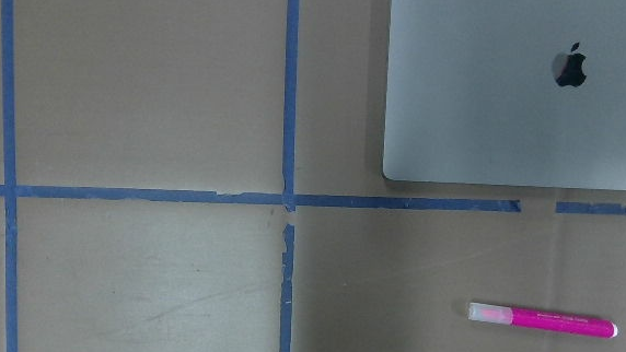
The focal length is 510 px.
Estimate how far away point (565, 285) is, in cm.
46.1
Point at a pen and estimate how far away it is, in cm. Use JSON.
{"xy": [541, 319], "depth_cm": 45.3}
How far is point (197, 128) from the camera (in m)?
0.440
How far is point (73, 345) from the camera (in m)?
0.452
